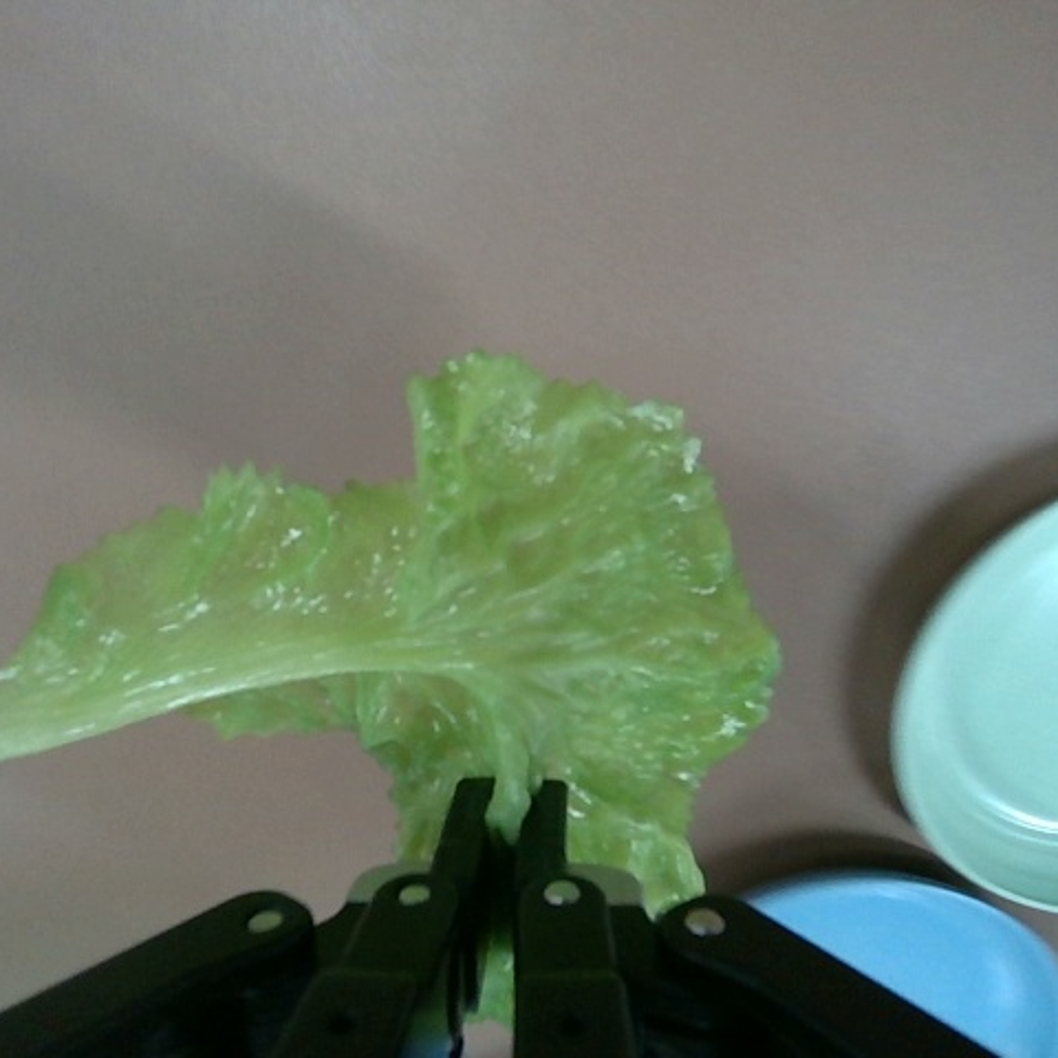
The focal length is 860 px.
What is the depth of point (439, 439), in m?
0.146
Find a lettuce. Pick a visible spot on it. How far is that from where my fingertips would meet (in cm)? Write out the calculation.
Where the fingertips would meet: at (508, 861), depth ≈ 16.4 cm
Lettuce: at (446, 609), depth ≈ 13.7 cm
Ahead = object depth − fingertip depth = 13.7 − 16.4 = -2.7 cm
Right of the fingertips ≈ -0.8 cm
Down from the fingertips ≈ -5.1 cm
Distance = √(ahead² + right² + down²) = √((-2.7)² + (-0.8)² + (-5.1)²) = 5.8 cm
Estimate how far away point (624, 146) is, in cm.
28.3
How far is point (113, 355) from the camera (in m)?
0.308
